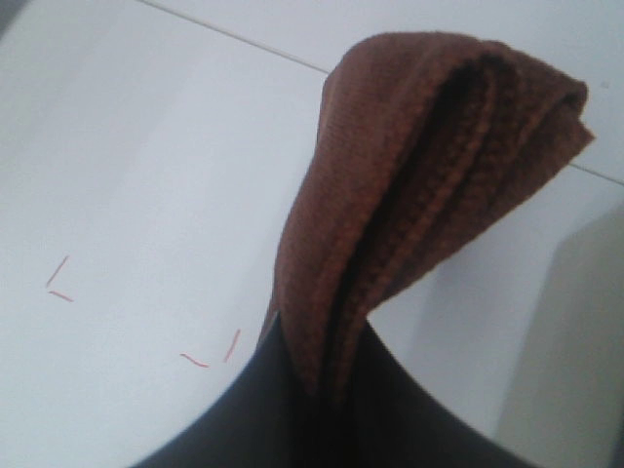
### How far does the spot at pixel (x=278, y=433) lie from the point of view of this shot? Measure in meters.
0.069 m from the camera.

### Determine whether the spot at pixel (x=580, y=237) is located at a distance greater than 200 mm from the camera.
Yes.

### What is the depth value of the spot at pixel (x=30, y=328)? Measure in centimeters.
About 43.2 cm.

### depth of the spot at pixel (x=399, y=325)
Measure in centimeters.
Maybe 42.5 cm.

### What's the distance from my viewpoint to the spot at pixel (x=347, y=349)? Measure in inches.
Somewhere near 3.7 in.

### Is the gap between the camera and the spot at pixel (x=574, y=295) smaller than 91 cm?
Yes.

